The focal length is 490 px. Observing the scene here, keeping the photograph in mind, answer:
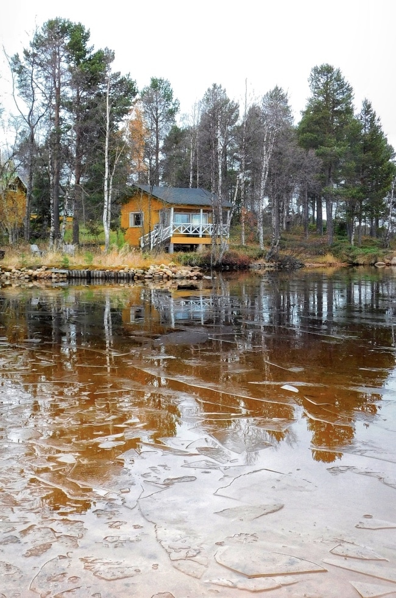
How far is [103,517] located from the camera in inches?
108

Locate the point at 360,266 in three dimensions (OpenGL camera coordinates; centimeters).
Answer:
(1348, 273, -4081)

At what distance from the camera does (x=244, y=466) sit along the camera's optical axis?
11.3 ft

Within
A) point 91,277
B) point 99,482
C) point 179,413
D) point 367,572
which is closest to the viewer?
point 367,572

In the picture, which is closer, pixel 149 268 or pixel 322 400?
pixel 322 400

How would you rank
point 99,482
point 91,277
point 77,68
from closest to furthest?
point 99,482 < point 91,277 < point 77,68

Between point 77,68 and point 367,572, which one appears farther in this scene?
point 77,68

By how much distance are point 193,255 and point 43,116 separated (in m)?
13.4

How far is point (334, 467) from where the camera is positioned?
3.43 m

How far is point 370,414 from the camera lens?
4492 millimetres

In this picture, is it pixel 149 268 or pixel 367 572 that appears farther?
pixel 149 268

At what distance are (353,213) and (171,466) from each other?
46.9 meters

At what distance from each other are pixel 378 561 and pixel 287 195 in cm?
4624

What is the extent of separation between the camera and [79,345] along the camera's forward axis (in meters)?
7.81

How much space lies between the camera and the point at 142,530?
8.63ft

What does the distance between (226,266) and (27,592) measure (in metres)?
31.0

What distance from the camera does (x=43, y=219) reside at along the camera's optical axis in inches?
1505

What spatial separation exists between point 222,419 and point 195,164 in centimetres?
4634

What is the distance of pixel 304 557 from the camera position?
2414 mm

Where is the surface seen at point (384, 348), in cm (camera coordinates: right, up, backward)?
(285, -75, -750)

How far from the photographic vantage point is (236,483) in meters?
3.19

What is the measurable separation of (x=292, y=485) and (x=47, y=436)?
6.53 ft

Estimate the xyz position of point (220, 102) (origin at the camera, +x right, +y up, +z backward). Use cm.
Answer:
(161, 1422, -3562)
